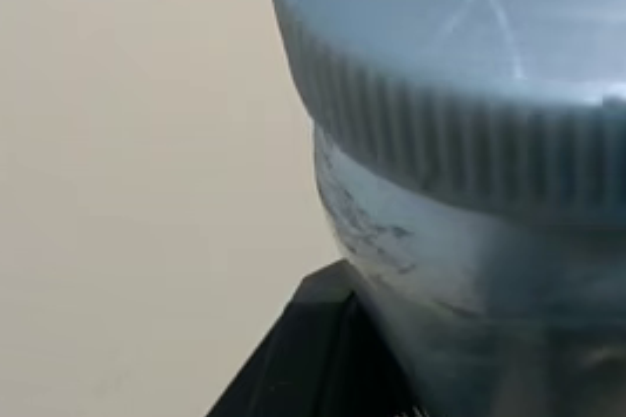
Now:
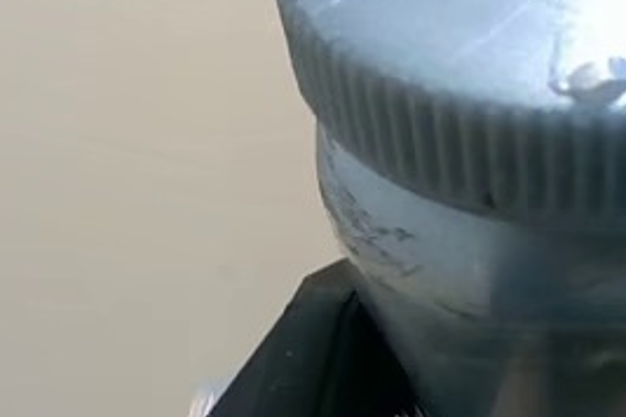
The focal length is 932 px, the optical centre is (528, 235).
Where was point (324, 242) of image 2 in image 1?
hidden
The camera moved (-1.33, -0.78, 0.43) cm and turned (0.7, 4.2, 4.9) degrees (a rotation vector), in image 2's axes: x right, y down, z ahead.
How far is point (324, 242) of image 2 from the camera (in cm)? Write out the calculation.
In image 1: hidden, so can't triangulate
Depth ~ 32.3 cm
